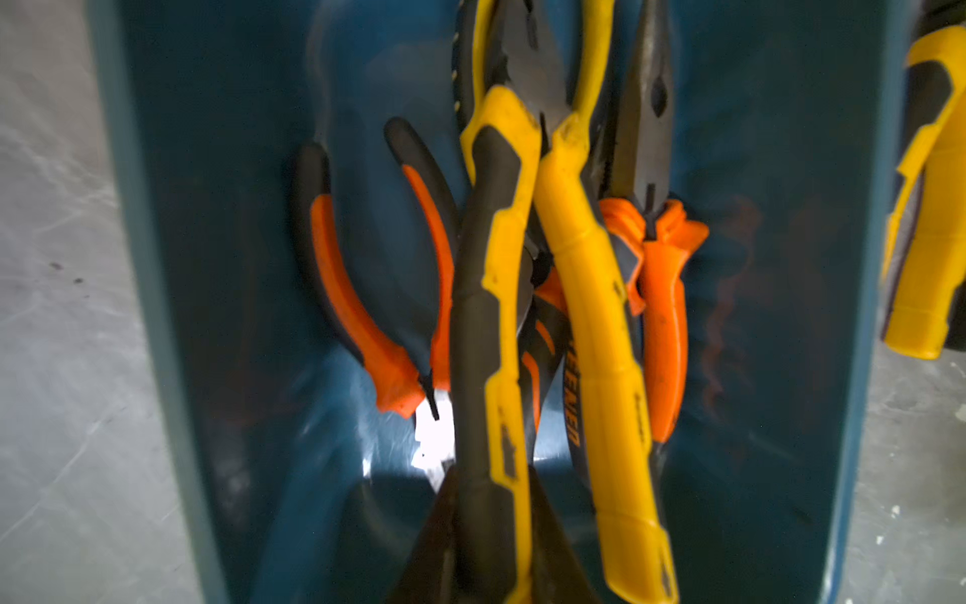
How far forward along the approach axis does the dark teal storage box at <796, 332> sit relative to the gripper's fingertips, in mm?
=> 21 mm
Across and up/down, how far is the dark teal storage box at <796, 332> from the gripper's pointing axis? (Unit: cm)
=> Right by 9.1 cm, then up by 3.3 cm
